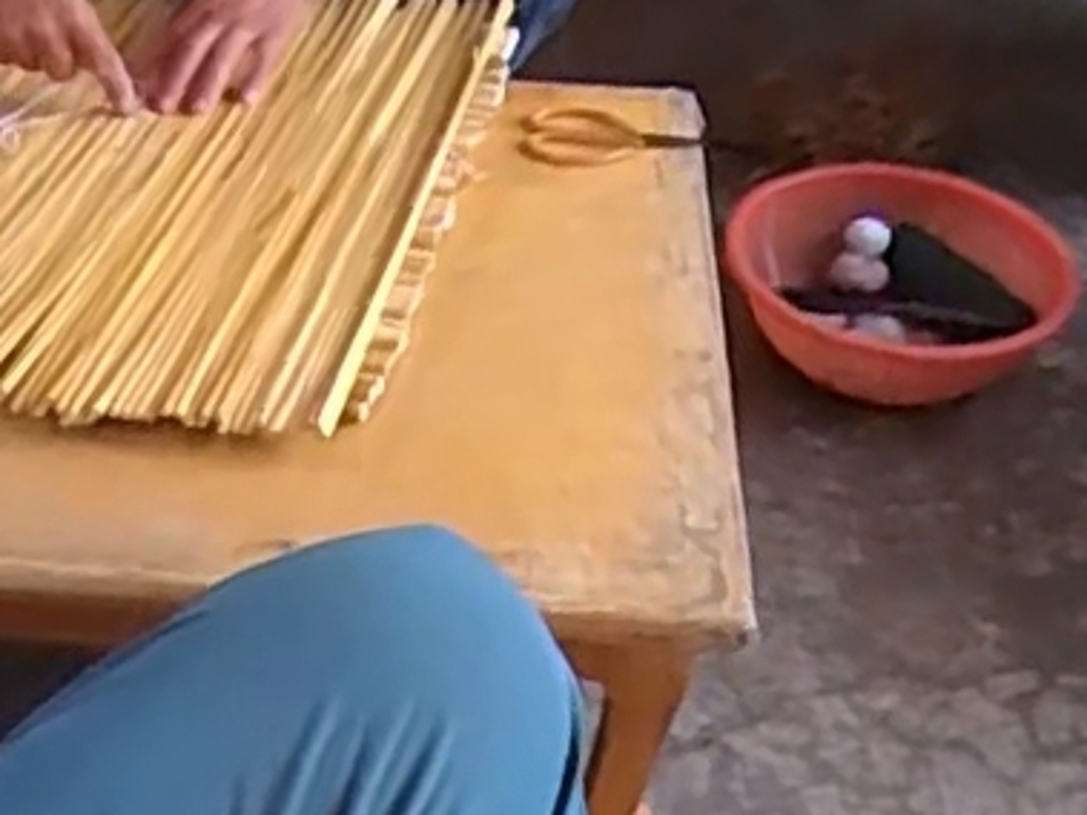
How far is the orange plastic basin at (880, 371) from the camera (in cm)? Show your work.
Opposite edges: (728, 279), (1081, 279)
True size: about 29.6 cm
Size in pixels = 1081 - 728 = 353 px
Focal length: about 1670 px
Depth = focal length * true size / size in pixels = 1670 * 29.6 / 353 = 140.0 cm
